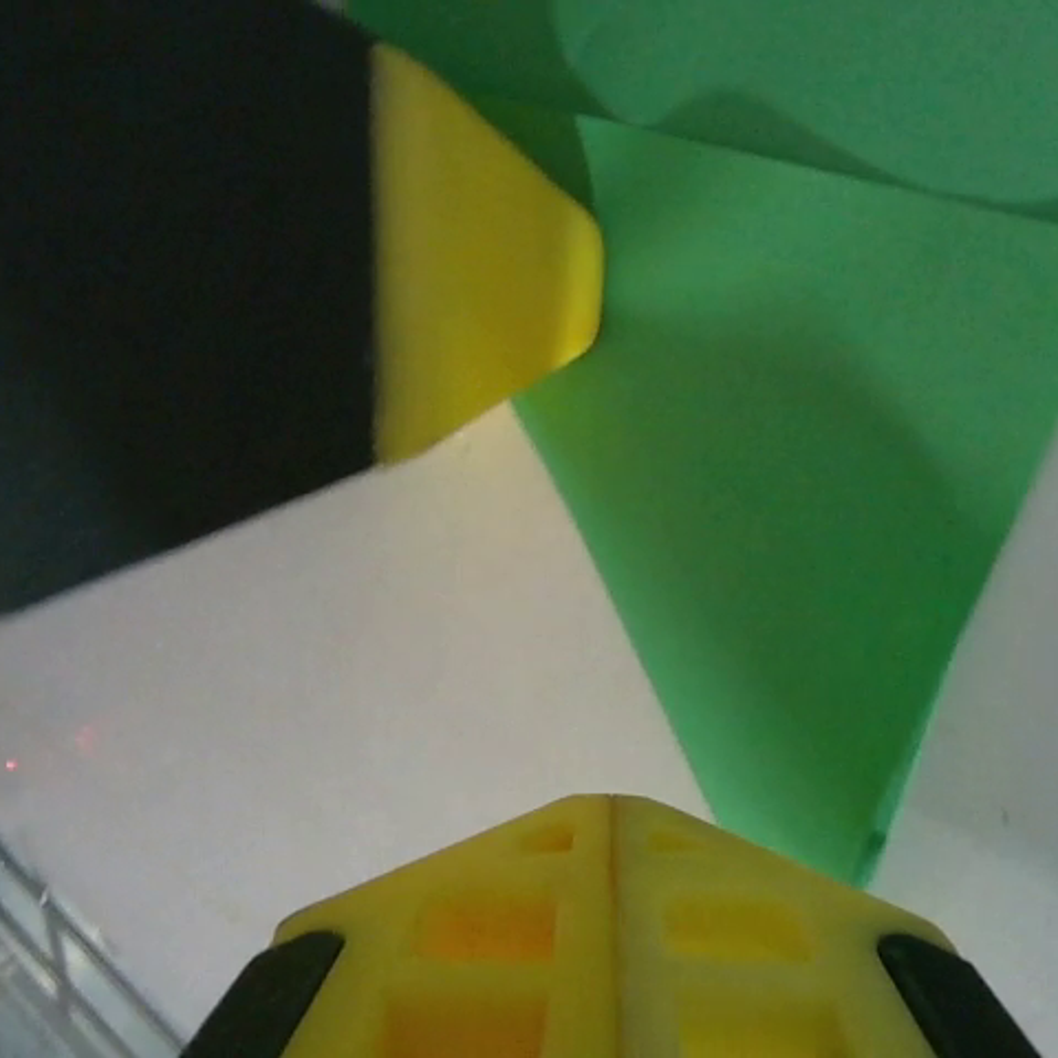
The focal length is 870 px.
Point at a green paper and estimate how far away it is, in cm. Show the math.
Location: (792, 446)
Endpoints: (677, 734), (808, 169)
Size in the image = sqrt((808 - 677)^2 + (734 - 169)^2) = 580 px
True size: about 7.1 cm
Distance from the camera = focal length * true size / size in the image = 870 * 7.1 / 580 = 10.7 cm
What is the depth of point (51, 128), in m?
0.06
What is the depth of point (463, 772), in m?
0.14
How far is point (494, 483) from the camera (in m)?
0.12
